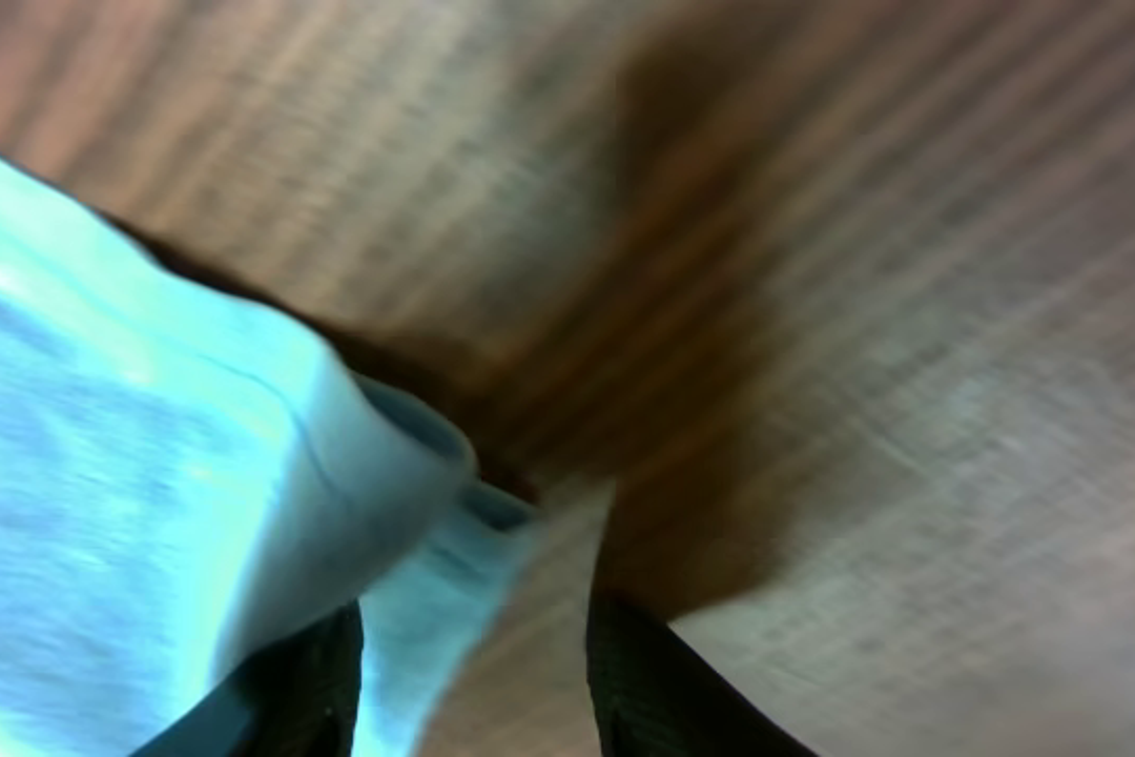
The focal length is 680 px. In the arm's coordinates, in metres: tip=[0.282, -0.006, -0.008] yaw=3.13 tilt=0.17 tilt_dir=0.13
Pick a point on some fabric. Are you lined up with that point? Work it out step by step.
Fabric: at (118, 482)
Going straight down, the gripper lands at: (477, 612)
Gap right in the picture ≈ -0.051 m
Gap up in the picture ≈ 0.017 m
Picture right, in the arm's axes = (cos(yaw), sin(yaw)) = (cos(3.13), sin(3.13)) = (-1.000, 0.012)
Picture up, in the arm's axes = (-sin(yaw), cos(yaw)) = (-0.012, -1.000)
Move = gap right × picture right + gap up × picture up = -0.051 × (-1.000, 0.012) + 0.017 × (-0.012, -1.000) = (0.051, -0.018) m
Target = tip + move = (0.282, -0.006) + (0.051, -0.018) = (0.333, -0.024) m
Length of the move = √(0.051² + (-0.018)²) = 0.054 m
Lined up (within 0.02 m)? 0.054 ≥ 0.02, so no
